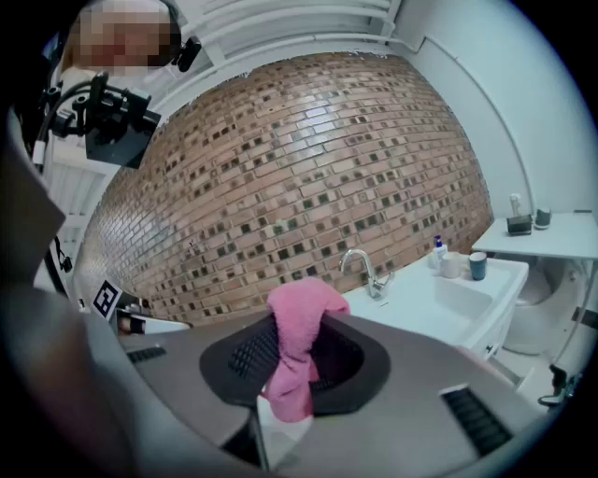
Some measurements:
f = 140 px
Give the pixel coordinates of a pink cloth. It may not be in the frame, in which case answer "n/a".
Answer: (299,313)
